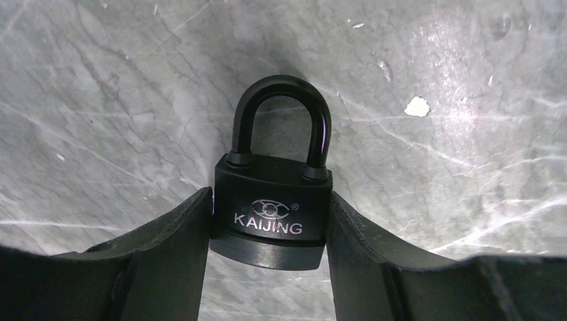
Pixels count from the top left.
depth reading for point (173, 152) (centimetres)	14.7
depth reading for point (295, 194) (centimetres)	12.2
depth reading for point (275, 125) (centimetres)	13.5
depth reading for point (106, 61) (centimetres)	12.7
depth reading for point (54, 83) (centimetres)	13.3
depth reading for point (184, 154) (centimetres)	14.7
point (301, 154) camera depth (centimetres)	14.2
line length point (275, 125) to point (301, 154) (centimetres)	2.0
